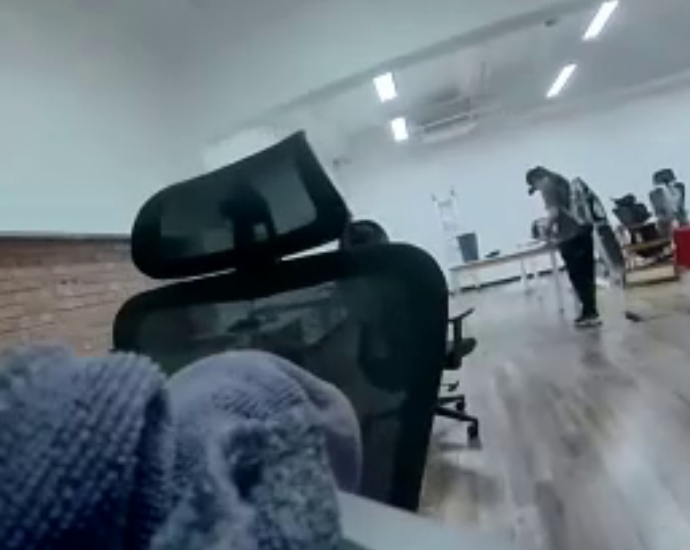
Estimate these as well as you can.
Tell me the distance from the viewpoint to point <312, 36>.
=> About 251.8 centimeters from the camera.
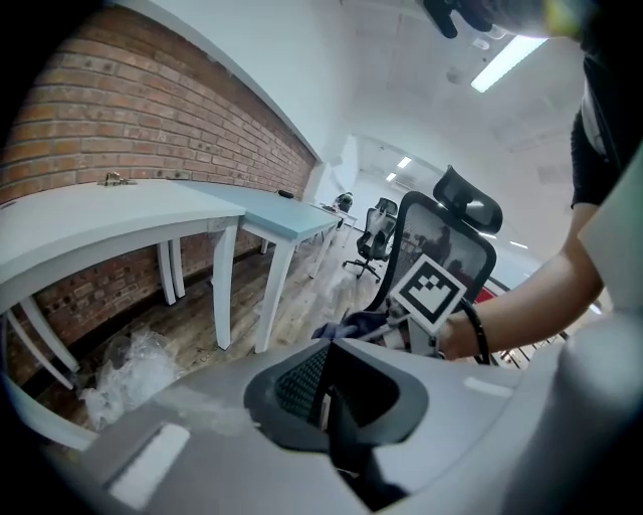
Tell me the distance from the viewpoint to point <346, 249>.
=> About 344.1 centimeters from the camera.
